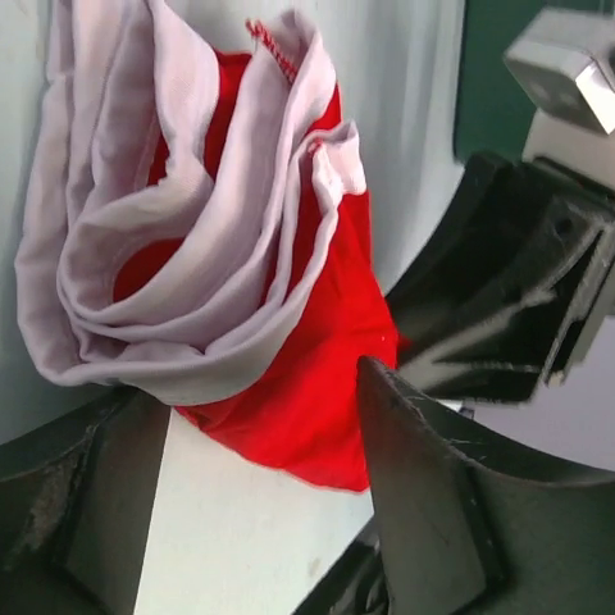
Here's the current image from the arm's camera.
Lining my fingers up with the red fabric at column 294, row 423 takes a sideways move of 1.0 centimeters to the right.
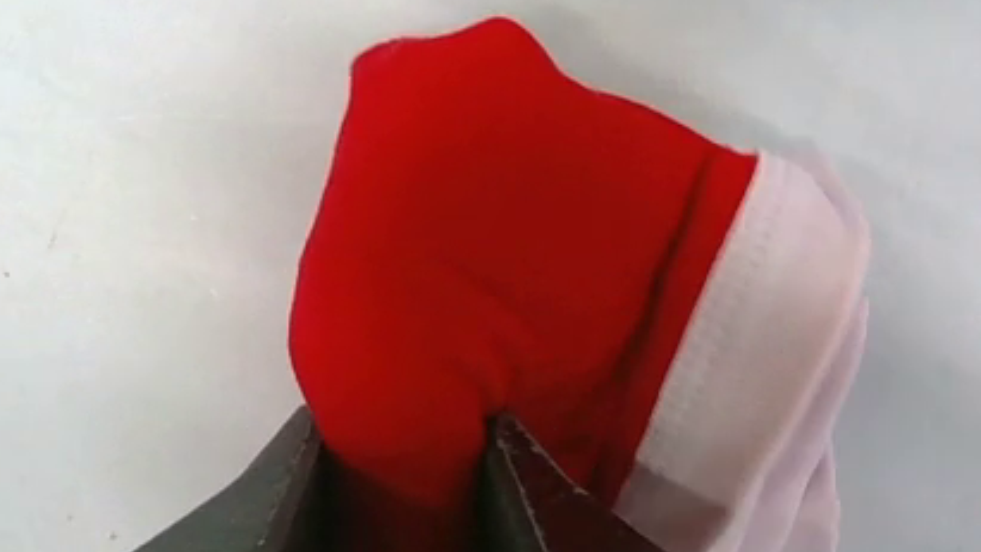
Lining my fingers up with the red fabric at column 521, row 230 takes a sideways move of 1.6 centimeters to the right.
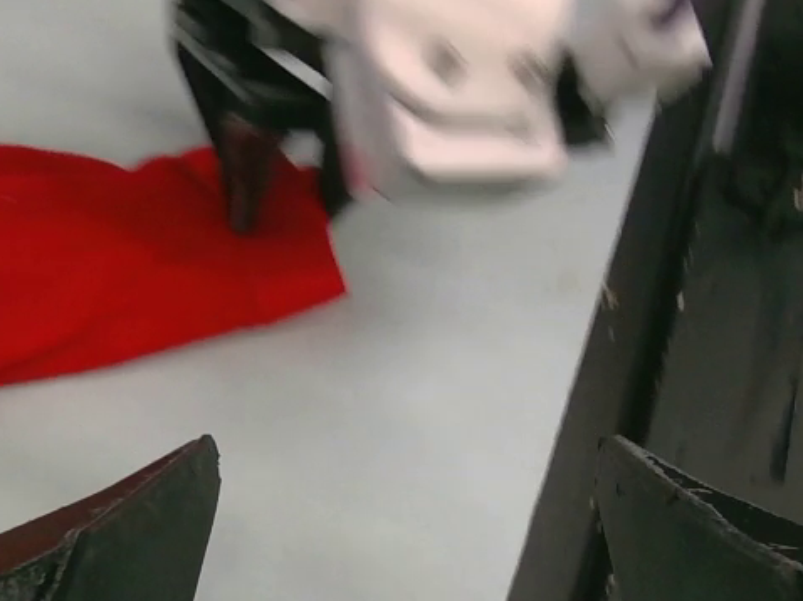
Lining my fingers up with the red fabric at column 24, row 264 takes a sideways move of 14.5 centimeters to the left.
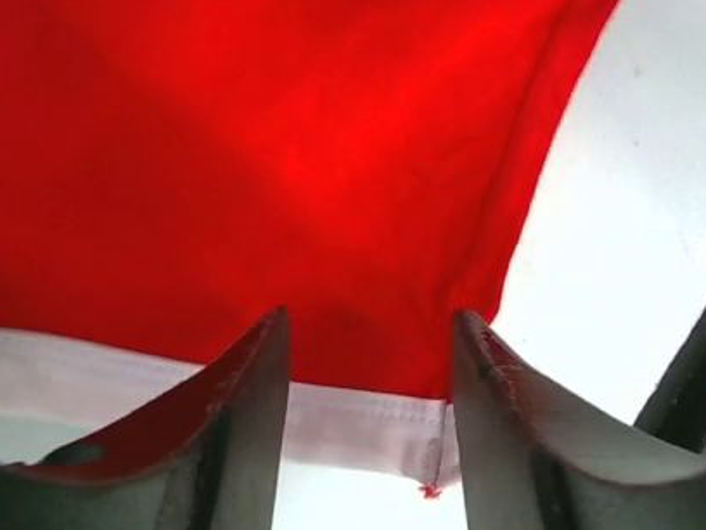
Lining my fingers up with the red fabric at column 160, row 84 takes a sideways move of 5.1 centimeters to the left.
